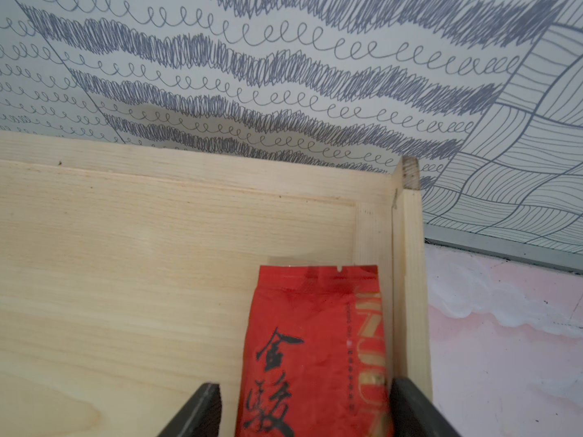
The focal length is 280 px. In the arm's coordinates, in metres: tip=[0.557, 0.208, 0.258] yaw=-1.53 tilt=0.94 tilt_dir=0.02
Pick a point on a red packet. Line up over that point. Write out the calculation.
Red packet: at (313, 420)
Spot straight below the gripper: (304, 395)
Error right in the image ~ 0.003 m
Error up in the image ~ -0.006 m
Image right, in the arm's axes = (cos(yaw), sin(yaw)) = (cos(-1.53), sin(-1.53)) = (0.041, -0.999)
Image up, in the arm's axes = (-sin(yaw), cos(yaw)) = (0.999, 0.041)
Move = error right * image right + error up * image up = 0.003 * (0.041, -0.999) + (-0.006) * (0.999, 0.041) = (-0.006, -0.003) m
Goal = tip + move = (0.557, 0.208) + (-0.006, -0.003) = (0.551, 0.205) m
Length of the move = sqrt((-0.006)**2 + (-0.003)**2) = 0.007 m
Lined up already (within 0.02 m)? 0.007 < 0.02, so yes
